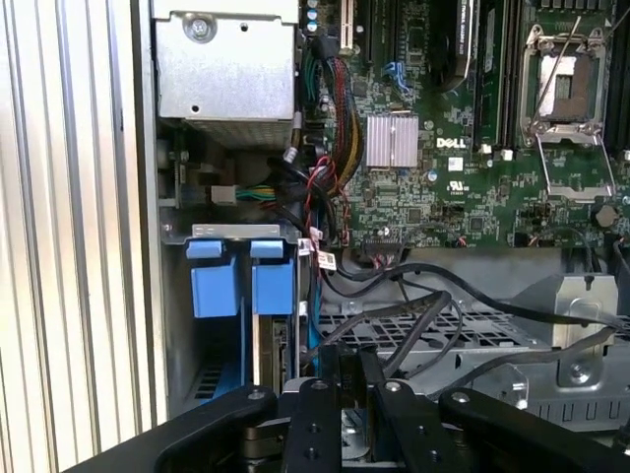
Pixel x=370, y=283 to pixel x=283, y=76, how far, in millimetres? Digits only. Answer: 195
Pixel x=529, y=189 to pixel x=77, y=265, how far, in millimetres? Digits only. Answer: 411
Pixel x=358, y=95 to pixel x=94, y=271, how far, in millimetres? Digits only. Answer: 277
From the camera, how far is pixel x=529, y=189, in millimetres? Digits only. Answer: 353
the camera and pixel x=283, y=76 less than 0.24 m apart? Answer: Yes
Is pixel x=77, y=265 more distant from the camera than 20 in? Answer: No
